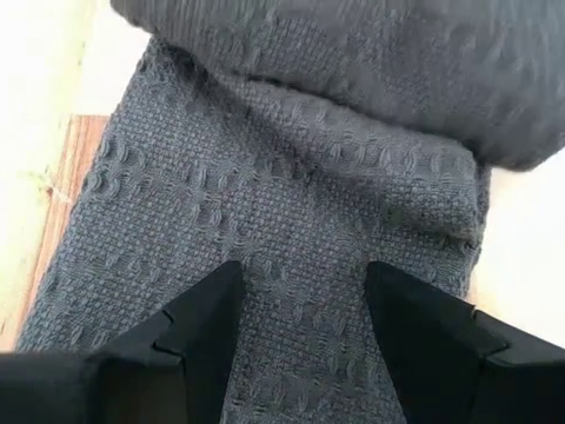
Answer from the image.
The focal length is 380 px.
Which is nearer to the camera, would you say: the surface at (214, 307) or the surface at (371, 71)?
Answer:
surface at (214, 307)
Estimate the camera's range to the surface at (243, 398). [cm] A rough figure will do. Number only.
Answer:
10
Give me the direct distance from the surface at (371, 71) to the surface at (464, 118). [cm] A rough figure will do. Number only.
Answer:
3
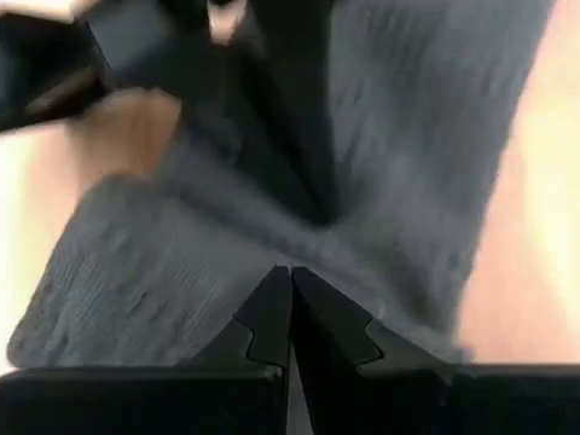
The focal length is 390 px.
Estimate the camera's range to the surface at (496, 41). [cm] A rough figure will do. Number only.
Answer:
17
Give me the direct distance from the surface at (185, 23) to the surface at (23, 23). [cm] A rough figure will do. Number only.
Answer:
5
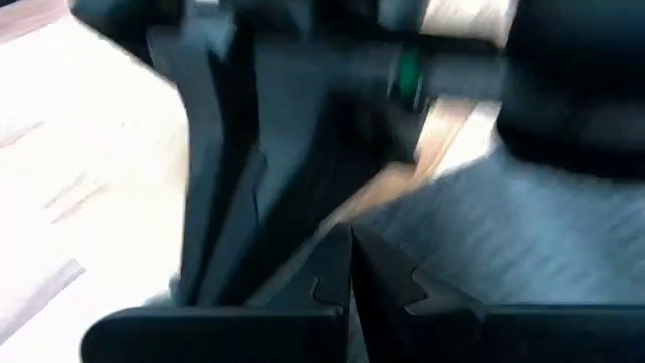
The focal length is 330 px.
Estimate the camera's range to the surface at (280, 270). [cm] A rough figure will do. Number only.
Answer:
10
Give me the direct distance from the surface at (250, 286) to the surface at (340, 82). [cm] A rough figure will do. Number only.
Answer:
6
